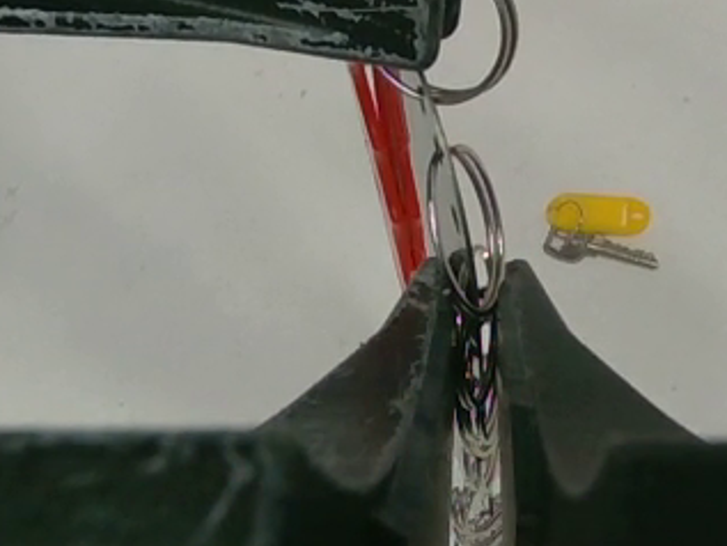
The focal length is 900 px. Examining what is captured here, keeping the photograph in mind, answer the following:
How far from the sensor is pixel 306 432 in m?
0.081

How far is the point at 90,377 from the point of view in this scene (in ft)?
1.402

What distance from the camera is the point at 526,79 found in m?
0.473

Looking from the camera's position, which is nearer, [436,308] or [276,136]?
[436,308]

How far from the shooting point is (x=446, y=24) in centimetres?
11.8

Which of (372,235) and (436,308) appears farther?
(372,235)

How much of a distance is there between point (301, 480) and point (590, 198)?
0.398 m

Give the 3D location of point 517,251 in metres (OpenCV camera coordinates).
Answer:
(0.072, -0.010, 0.413)

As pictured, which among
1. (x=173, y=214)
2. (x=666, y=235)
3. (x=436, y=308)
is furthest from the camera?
(x=173, y=214)

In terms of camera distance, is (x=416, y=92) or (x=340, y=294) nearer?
(x=416, y=92)

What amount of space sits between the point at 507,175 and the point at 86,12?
0.337m

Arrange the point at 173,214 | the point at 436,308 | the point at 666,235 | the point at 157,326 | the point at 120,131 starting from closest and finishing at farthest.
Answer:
the point at 436,308 < the point at 666,235 < the point at 157,326 < the point at 173,214 < the point at 120,131

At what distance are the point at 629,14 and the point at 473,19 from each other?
0.296ft

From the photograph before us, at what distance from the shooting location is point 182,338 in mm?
428

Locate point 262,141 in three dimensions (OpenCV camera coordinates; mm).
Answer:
(-53, -71, 488)

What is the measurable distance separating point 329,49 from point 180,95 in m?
0.421

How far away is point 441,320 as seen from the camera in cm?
11.5

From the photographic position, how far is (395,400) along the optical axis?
0.294 ft

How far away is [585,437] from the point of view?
7.8 cm

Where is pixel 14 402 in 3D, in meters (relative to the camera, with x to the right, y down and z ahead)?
(-0.154, 0.056, 0.429)

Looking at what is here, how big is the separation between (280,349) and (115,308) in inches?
3.47

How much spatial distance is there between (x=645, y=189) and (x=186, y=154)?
0.798 feet

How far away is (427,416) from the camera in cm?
8.9
